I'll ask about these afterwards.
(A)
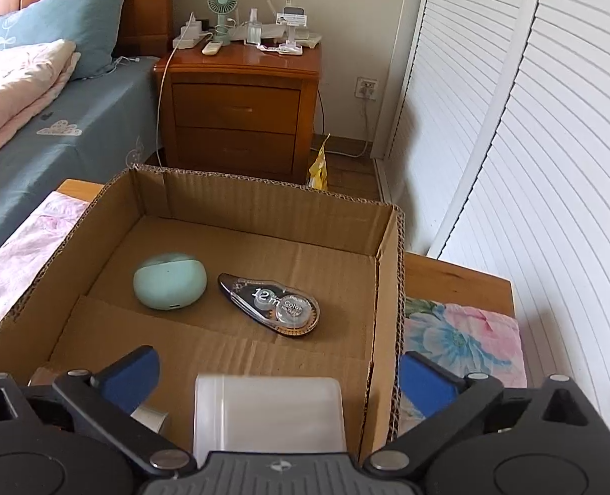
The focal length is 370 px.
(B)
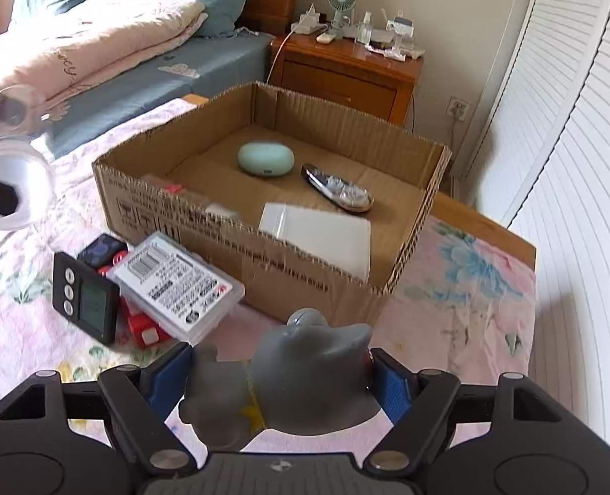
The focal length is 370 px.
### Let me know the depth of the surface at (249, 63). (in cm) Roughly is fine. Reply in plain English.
Approximately 104 centimeters.

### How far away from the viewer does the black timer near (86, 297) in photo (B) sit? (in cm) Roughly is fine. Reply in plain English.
Approximately 23 centimeters.

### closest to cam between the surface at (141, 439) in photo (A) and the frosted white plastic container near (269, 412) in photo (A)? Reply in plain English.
Looks like the surface at (141, 439) in photo (A).

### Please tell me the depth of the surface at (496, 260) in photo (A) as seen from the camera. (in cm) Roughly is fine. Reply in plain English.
That's 55 centimeters.

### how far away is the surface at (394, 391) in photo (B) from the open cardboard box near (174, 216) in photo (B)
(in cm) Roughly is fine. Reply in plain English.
It comes to 20 centimeters.

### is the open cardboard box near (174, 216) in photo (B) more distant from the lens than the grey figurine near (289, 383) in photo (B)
Yes.

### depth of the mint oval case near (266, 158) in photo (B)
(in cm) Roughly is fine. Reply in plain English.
37 centimeters from the camera.

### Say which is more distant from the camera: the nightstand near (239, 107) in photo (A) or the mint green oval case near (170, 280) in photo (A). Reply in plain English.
That would be the nightstand.

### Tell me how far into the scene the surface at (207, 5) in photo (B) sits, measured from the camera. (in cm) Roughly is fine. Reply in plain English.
The depth is 102 centimeters.

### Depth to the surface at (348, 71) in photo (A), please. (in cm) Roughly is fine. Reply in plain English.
Its depth is about 130 centimeters.

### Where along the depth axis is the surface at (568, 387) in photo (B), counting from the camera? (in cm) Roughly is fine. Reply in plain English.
34 centimeters.

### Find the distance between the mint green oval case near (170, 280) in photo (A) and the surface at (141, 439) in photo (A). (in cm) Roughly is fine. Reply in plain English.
It's about 23 centimeters.

